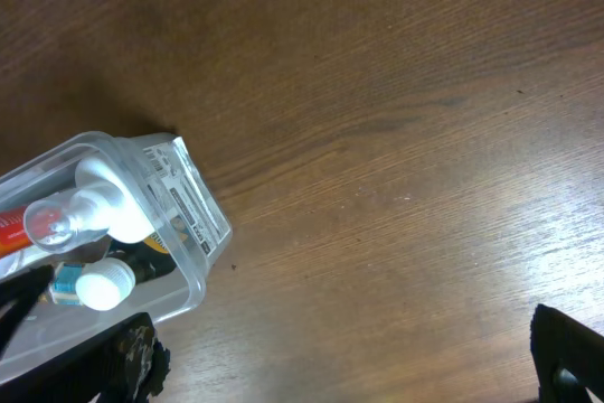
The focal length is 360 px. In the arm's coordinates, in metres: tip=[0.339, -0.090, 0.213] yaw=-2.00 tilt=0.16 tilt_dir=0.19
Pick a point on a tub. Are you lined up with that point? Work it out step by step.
Tub: pixel (187, 213)
Going straight down, the gripper lands at: (355, 164)
Offset right in the picture ~ -0.121 m
Offset up in the picture ~ -0.027 m
Picture right, in the arm's axes = (cos(yaw), sin(yaw)) = (cos(-2.00), sin(-2.00)) = (-0.416, -0.909)
Picture up, in the arm's axes = (-sin(yaw), cos(yaw)) = (0.909, -0.416)
Move = offset right * picture right + offset up * picture up = -0.121 * (-0.416, -0.909) + (-0.027) * (0.909, -0.416) = (0.026, 0.121) m
Goal = tip + move = (0.339, -0.090) + (0.026, 0.121) = (0.365, 0.031) m
Distance to move = sqrt(0.026**2 + 0.121**2) = 0.124 m
Lined up (within 0.02 m)? 0.124 >= 0.02, so no
